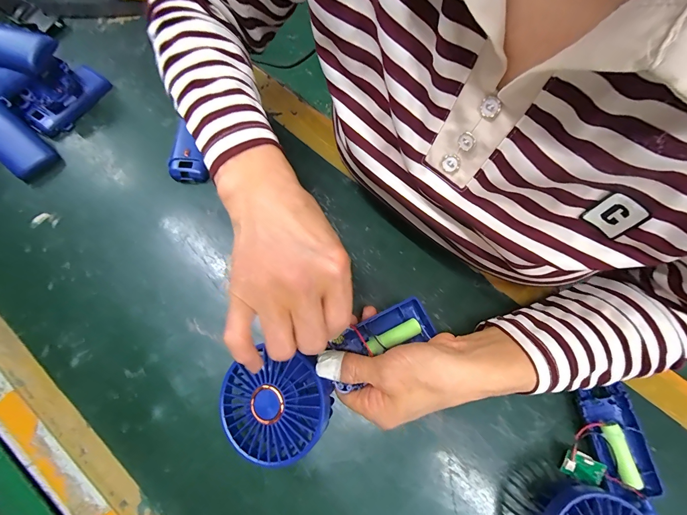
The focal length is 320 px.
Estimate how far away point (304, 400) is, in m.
0.24
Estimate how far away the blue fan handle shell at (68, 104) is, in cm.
35.9
